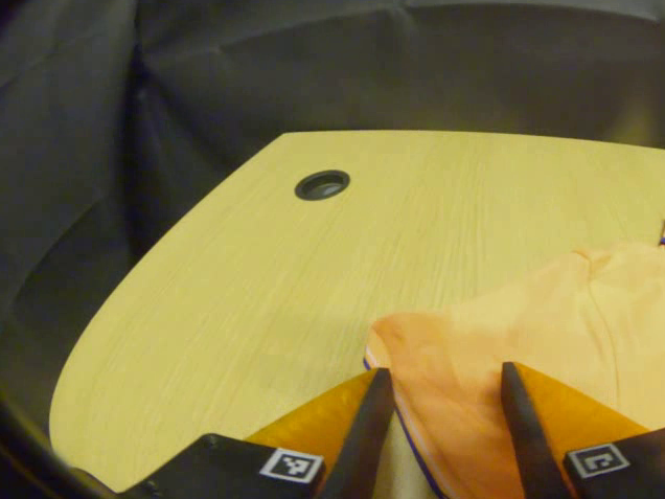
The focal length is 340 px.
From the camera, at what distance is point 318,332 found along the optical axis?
0.18 m

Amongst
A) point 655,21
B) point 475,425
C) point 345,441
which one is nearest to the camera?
point 345,441

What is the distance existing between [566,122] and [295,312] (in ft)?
1.22

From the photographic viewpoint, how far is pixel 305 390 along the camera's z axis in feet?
0.52

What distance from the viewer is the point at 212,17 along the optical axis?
1.297ft

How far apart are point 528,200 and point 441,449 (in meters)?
0.22

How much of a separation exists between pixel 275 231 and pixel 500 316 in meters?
0.18

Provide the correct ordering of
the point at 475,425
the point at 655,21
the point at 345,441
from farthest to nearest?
the point at 655,21
the point at 475,425
the point at 345,441

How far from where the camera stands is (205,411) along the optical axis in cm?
16.1

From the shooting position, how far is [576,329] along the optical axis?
0.455ft

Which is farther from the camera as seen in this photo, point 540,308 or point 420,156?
point 420,156

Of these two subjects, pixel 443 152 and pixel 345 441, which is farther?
pixel 443 152

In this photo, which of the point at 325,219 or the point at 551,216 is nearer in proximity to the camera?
the point at 551,216

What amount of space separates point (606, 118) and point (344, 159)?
0.32 meters

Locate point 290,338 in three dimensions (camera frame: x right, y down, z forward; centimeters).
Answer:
(-2.7, 5.7, 18.6)

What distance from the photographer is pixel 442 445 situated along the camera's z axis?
0.11 m

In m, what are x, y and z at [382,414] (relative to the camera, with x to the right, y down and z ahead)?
(0.014, 0.072, 0.114)

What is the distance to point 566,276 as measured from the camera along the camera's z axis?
0.539 feet

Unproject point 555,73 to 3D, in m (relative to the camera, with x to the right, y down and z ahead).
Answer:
(0.234, -0.227, 0.262)

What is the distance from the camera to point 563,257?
174mm

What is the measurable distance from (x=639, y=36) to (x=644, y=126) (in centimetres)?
13.2

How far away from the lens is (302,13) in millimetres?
347

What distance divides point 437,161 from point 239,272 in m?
0.22
